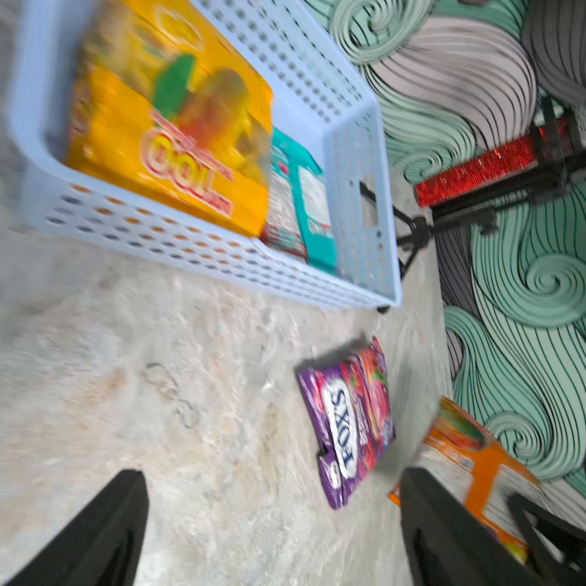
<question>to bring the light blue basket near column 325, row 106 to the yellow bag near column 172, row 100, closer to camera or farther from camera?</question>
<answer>Closer</answer>
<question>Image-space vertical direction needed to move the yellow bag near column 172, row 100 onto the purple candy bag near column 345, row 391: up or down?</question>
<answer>Down</answer>
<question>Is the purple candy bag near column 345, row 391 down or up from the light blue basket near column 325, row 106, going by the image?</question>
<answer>Down</answer>
